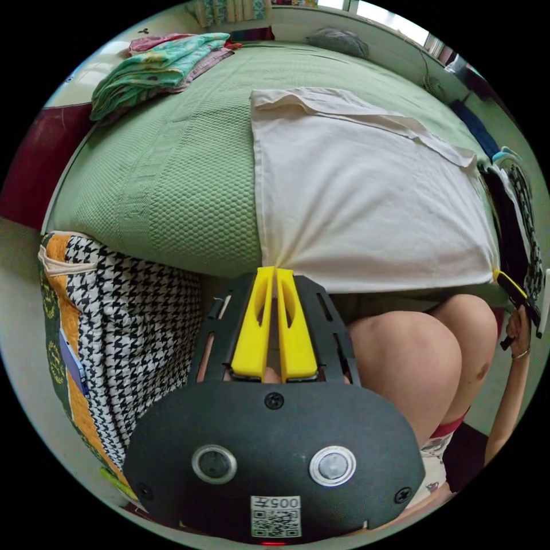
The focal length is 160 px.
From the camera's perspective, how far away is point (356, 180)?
0.167 meters

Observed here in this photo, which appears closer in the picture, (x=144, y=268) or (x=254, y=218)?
(x=254, y=218)

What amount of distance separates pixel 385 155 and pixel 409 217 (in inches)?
4.13

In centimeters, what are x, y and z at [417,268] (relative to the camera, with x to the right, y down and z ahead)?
(20.0, -1.5, 18.0)

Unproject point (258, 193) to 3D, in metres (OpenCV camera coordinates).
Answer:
(-0.022, -0.096, 0.166)

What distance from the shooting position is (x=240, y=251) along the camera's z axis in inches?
7.33

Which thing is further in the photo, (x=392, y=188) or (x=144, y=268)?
(x=144, y=268)

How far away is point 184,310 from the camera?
416 mm

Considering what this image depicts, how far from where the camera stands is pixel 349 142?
6.52 inches

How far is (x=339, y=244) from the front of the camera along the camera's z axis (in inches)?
6.94

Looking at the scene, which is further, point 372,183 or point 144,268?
point 144,268

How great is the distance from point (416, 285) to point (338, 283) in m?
0.131

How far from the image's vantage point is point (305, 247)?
177 mm

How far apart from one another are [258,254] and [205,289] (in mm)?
481

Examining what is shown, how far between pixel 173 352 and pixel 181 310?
120 mm

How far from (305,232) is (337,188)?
71mm

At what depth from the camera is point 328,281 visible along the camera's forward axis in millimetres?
191

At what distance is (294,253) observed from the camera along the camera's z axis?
180 mm

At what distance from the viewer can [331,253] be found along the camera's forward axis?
7.05 inches

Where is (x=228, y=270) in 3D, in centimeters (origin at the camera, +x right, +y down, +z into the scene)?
(-6.5, -1.3, 20.7)

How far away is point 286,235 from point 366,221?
101mm
